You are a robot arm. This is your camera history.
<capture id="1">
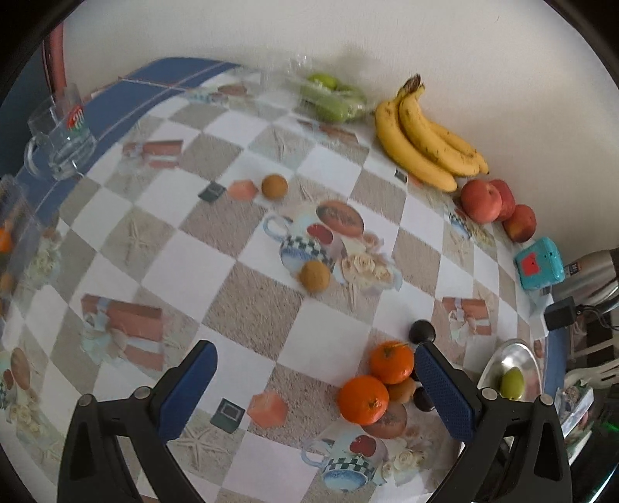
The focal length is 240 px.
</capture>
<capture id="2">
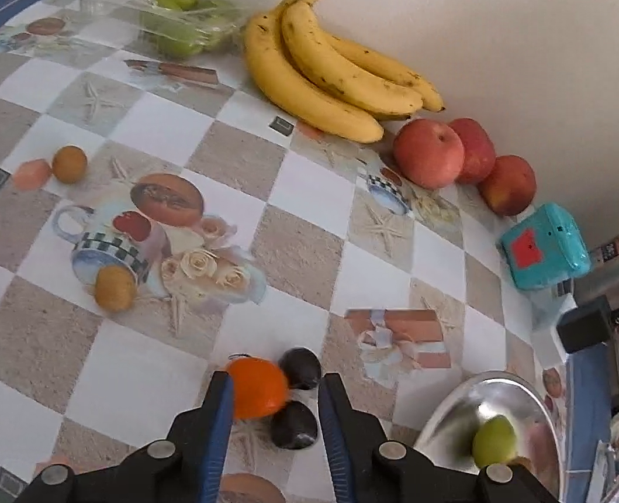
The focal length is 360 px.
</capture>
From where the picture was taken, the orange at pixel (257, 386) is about 168 mm away.
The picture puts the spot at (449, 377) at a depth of 262 mm.
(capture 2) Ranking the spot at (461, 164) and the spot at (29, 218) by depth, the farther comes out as the spot at (461, 164).
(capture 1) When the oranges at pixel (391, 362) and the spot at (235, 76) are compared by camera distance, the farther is the spot at (235, 76).
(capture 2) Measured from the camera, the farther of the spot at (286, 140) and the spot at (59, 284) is the spot at (286, 140).
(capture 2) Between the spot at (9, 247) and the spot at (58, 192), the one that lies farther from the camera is the spot at (58, 192).
